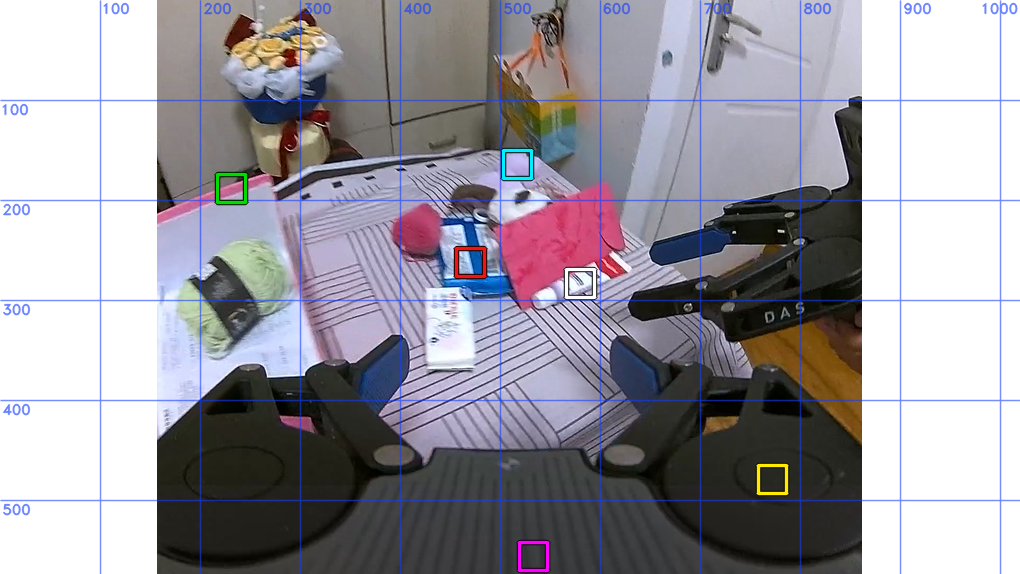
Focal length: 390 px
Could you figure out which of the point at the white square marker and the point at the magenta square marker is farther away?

The point at the white square marker

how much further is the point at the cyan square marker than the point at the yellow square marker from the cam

~17.4 inches

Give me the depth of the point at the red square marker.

~16.2 inches

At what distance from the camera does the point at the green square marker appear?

~13.0 inches

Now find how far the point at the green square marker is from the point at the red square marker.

~10.9 inches

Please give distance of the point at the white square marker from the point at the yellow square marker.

~14.4 inches

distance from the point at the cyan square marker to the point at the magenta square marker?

~19.2 inches

